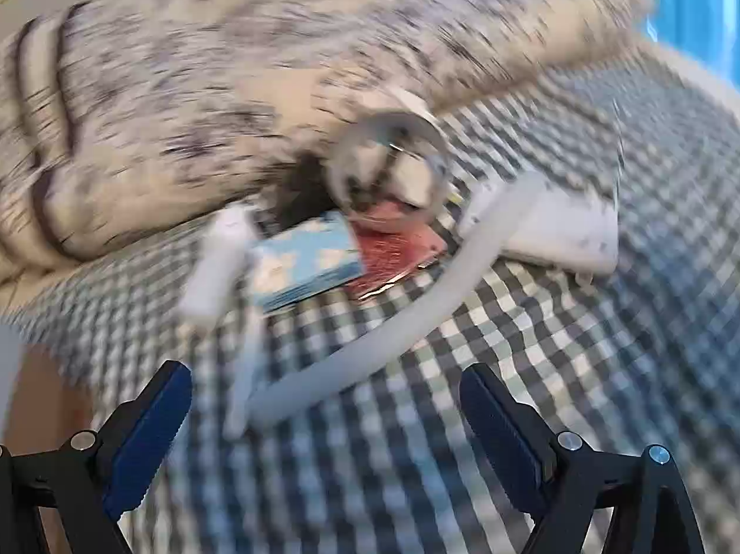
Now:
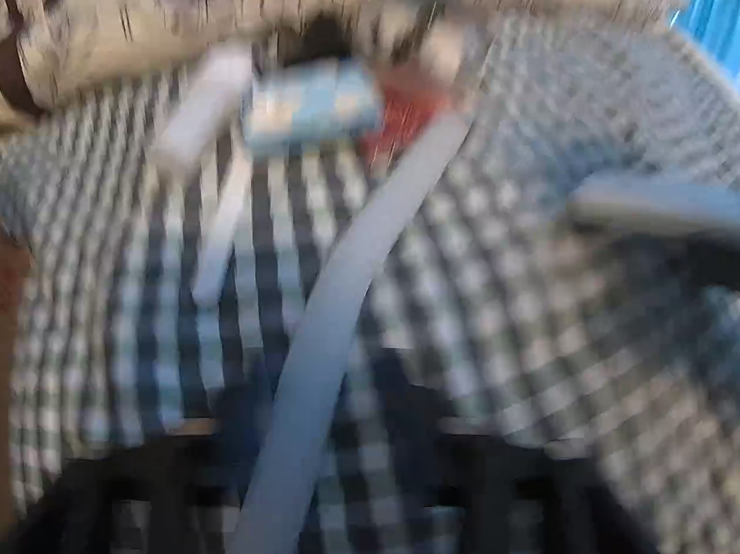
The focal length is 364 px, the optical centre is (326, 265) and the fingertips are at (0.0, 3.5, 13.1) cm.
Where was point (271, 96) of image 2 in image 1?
[269, 258]
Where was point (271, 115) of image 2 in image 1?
[271, 277]
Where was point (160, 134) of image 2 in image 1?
[185, 292]
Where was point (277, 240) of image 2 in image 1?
[288, 379]
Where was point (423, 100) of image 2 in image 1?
[401, 234]
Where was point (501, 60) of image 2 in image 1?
[476, 156]
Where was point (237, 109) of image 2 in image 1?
[246, 265]
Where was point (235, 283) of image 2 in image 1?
[259, 418]
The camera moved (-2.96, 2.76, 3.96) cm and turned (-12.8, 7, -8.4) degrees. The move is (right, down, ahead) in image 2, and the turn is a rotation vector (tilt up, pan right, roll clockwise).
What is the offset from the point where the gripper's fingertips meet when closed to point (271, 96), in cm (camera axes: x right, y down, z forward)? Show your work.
Match in image 1: (269, 258)
Lens distortion: too large to triangulate
Estimated depth ≈ 17.9 cm
Right of the camera ≈ -2.9 cm
Down from the camera ≈ -9.1 cm
From the fingertips = (right, down, depth) - fingertips = (-2.9, -9.1, 17.9) - (0.0, 3.5, 13.1) = (-2.9, -12.6, 4.8) cm
If I closed now, would that point be between the fingertips? no
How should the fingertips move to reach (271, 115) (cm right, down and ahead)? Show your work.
Match in image 1: (271, 277)
Lens distortion: too large to triangulate
Estimated depth ≈ 17.4 cm
Right of the camera ≈ -2.8 cm
Down from the camera ≈ -7.7 cm
From the fingertips = (right, down, depth) - fingertips = (-2.8, -7.7, 17.4) - (0.0, 3.5, 13.1) = (-2.8, -11.2, 4.3) cm
If I closed now, would that point be between the fingertips? no
